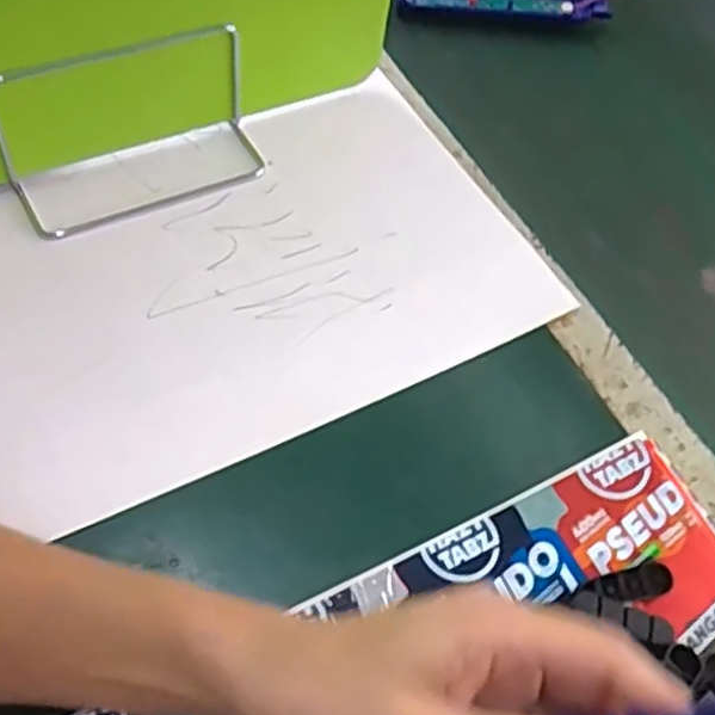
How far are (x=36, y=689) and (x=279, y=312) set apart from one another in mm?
247

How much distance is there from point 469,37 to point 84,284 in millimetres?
397

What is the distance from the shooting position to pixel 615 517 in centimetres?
41.5

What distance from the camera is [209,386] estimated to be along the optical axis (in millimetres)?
447

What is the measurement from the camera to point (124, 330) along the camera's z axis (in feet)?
1.510

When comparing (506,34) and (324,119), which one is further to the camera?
(506,34)

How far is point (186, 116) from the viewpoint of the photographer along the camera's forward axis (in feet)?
1.941

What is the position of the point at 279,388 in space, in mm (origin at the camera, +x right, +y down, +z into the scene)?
(-42, 17, 447)

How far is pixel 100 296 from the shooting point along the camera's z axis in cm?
47.3

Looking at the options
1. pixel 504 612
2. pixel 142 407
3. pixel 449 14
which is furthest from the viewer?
pixel 449 14

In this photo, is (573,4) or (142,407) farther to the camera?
(573,4)

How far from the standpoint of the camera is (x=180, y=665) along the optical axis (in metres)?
0.274

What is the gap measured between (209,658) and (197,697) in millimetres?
20

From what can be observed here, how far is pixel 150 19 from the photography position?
1.649ft

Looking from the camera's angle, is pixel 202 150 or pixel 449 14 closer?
pixel 202 150

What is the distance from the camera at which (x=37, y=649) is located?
11.64 inches

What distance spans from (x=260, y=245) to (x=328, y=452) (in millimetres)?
141

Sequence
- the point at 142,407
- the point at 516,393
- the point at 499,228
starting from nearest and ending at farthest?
the point at 142,407
the point at 516,393
the point at 499,228

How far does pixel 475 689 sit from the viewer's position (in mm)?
251

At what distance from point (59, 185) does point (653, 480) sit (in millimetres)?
390

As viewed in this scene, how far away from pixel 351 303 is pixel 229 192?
4.53 inches

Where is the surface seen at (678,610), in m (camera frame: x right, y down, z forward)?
(0.156, 0.123, 0.387)

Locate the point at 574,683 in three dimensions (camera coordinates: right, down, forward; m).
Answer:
(0.068, 0.102, 0.249)
